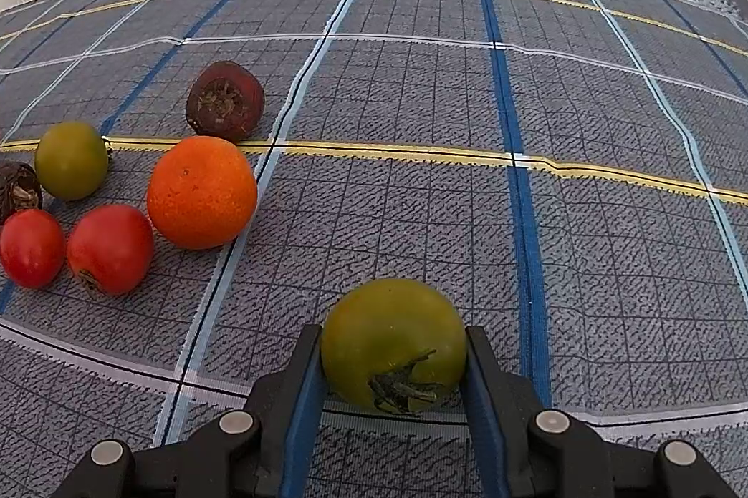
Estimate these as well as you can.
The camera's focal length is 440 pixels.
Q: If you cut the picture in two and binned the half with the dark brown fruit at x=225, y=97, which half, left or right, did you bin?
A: left
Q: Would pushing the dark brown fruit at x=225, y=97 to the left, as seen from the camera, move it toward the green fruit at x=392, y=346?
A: no
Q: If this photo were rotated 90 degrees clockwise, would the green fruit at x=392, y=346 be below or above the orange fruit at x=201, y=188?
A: below
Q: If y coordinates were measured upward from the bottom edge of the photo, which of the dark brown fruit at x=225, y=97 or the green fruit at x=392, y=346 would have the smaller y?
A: the green fruit
